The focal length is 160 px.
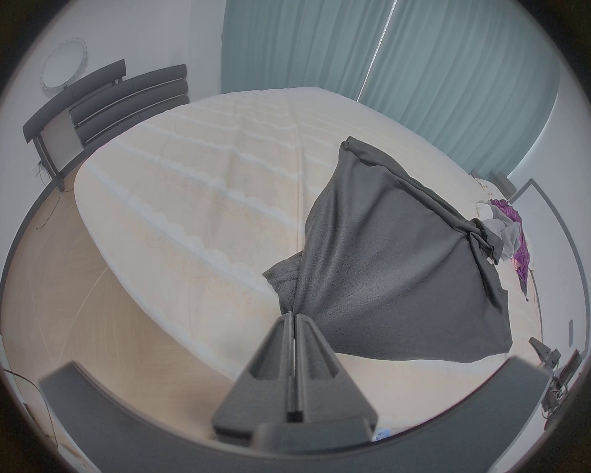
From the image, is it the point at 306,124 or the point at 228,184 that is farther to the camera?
the point at 306,124

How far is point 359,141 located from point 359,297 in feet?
1.028

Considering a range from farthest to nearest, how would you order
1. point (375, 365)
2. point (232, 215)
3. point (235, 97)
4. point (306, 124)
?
point (235, 97) > point (306, 124) > point (232, 215) > point (375, 365)

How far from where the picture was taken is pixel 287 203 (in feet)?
0.618

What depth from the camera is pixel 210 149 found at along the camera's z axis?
21.9 centimetres

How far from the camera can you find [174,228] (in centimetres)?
14.0

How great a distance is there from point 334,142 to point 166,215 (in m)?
0.339

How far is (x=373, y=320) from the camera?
0.128 meters

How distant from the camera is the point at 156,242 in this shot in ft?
0.424

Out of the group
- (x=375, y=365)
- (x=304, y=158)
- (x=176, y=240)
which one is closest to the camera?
(x=375, y=365)

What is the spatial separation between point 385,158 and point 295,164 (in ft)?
0.641

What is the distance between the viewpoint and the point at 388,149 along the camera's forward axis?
0.386m

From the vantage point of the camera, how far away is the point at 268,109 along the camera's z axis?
366mm

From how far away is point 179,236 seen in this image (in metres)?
0.138

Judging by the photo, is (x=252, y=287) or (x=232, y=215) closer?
(x=252, y=287)

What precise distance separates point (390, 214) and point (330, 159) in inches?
5.68

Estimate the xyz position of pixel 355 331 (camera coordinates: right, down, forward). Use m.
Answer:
(0.053, 0.083, 0.121)

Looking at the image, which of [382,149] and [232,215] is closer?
[232,215]

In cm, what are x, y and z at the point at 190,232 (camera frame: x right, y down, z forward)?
(-10.4, -0.4, 14.3)

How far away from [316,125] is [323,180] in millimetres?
236

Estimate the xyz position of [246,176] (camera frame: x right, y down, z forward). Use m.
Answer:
(-0.064, -0.079, 0.199)

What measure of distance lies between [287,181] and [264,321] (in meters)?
0.169

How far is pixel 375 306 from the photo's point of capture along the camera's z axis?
0.441 feet
